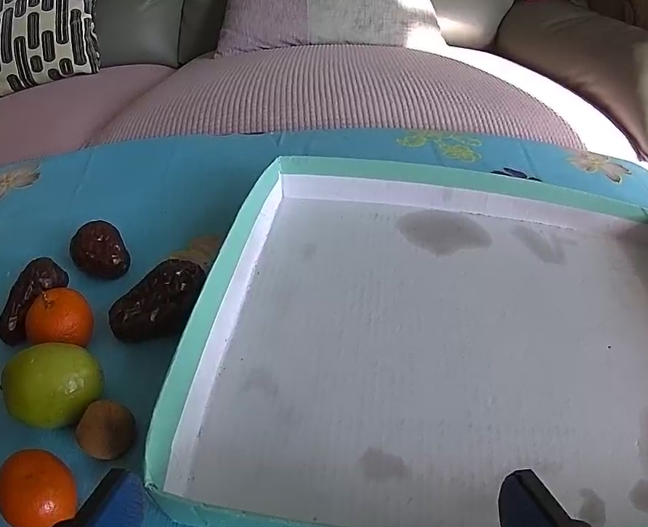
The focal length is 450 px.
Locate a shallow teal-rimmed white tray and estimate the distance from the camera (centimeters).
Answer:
(219, 278), 20.9 centimeters

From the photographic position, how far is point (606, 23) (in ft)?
2.118

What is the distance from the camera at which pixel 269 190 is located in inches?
11.09

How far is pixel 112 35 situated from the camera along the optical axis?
0.829m

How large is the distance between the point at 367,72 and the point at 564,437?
513 millimetres

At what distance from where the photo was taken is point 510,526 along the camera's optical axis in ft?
0.289

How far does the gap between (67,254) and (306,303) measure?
178mm

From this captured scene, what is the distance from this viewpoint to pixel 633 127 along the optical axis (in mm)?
500

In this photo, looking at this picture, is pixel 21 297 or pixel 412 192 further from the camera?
pixel 412 192

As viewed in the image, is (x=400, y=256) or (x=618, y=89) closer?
(x=400, y=256)

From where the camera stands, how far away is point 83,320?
0.203m

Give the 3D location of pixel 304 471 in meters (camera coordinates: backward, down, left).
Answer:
(-0.156, 0.078, 0.007)

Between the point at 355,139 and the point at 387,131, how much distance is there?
39mm

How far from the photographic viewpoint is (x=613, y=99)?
0.536 meters

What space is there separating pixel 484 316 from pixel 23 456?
224 mm

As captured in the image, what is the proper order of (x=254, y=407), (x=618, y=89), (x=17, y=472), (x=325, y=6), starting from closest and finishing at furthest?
(x=17, y=472), (x=254, y=407), (x=618, y=89), (x=325, y=6)

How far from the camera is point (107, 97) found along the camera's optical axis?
67.1 cm

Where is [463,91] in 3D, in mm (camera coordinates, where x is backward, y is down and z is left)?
(-521, -226, -174)
